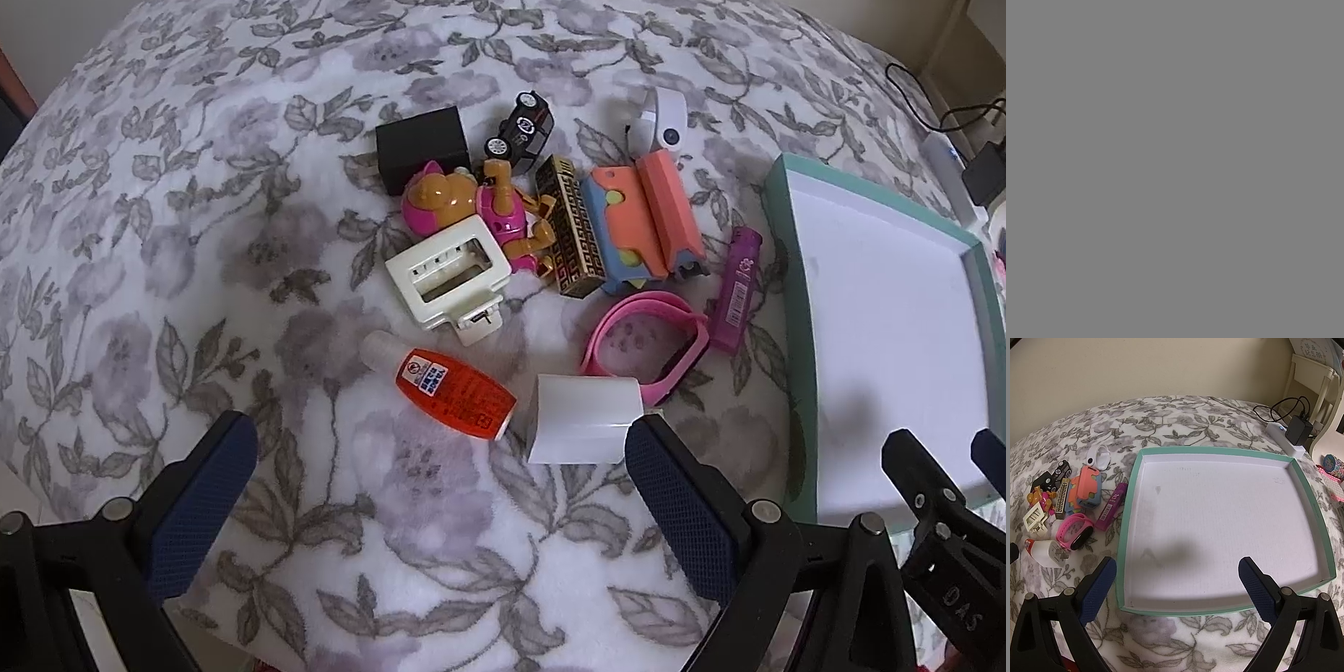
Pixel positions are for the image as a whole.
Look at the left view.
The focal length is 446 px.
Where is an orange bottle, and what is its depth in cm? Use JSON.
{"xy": [456, 392], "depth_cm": 18.3}
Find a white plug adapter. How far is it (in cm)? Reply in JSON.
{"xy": [583, 419], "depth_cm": 15.3}
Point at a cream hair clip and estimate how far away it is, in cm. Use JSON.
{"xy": [449, 271], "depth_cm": 20.7}
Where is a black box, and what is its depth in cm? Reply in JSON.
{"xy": [421, 148], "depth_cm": 23.5}
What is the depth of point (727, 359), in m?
0.191
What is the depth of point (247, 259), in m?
0.247
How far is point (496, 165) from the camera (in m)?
0.191
